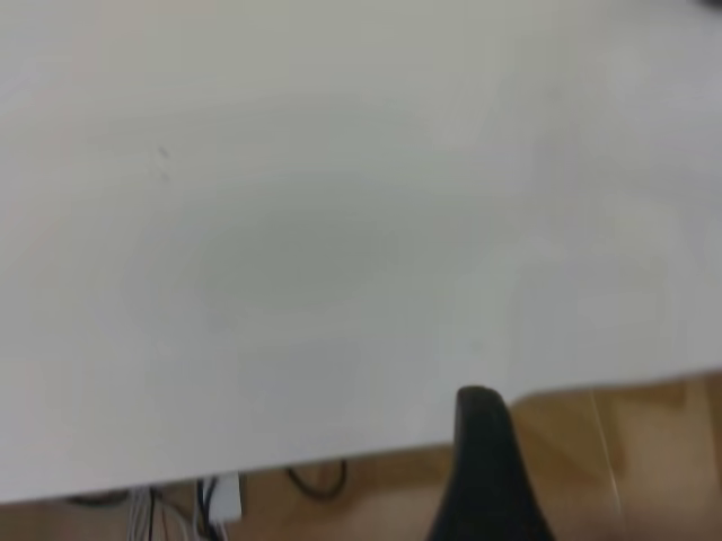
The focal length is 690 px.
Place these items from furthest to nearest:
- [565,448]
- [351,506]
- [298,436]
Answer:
[565,448], [351,506], [298,436]

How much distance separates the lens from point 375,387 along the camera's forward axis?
18.27 inches

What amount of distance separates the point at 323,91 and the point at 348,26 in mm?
63

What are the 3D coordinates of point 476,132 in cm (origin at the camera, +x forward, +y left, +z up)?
(52.7, -8.2, 11.2)

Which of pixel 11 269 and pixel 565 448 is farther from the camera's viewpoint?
pixel 565 448

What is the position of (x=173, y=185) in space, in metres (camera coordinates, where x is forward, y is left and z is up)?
(0.508, 0.143, 0.069)

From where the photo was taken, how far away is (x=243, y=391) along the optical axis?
0.461 metres

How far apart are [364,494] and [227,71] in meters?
0.943

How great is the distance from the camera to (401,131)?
52.6cm

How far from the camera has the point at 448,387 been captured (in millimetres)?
465

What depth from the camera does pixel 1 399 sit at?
457 millimetres

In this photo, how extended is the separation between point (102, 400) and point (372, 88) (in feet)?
0.986

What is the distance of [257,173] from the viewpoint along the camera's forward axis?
0.513 metres

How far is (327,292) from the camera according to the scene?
485 mm

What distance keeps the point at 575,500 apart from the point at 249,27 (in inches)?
45.75

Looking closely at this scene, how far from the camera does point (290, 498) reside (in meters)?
1.287

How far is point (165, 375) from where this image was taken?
1.522 feet

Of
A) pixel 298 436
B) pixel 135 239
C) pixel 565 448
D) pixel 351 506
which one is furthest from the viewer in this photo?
pixel 565 448

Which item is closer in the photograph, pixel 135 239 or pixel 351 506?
pixel 135 239

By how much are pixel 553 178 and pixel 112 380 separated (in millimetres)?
343

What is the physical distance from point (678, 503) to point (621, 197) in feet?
3.582

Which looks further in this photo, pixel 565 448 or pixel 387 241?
pixel 565 448

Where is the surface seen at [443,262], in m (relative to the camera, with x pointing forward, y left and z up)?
(0.494, -0.054, 0.012)
